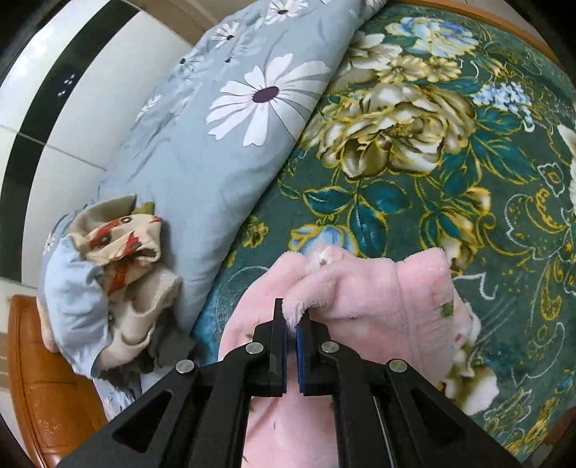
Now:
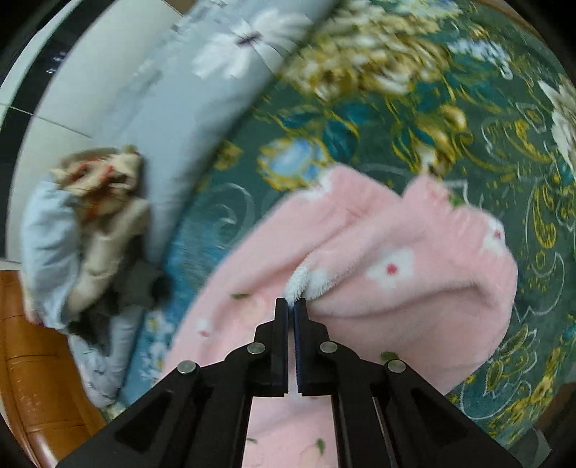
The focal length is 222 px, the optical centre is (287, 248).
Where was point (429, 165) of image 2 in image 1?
[453, 258]
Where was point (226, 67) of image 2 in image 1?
[244, 128]
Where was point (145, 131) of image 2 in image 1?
[163, 189]
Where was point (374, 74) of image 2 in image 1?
[401, 145]
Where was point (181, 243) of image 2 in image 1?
[212, 314]
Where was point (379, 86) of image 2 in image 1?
[407, 163]
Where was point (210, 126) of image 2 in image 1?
[234, 202]
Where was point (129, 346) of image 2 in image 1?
hidden
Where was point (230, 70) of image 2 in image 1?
[249, 133]
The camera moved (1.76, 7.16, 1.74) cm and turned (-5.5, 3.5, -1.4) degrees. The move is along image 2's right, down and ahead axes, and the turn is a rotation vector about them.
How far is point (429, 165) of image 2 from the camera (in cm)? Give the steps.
In image 1: (453, 258)
Lens distortion: too large to triangulate
Estimated depth ~ 15.9 cm
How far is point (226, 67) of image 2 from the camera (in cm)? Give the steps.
In image 1: (244, 128)
Lens distortion: too large to triangulate
Estimated depth ~ 23.4 cm
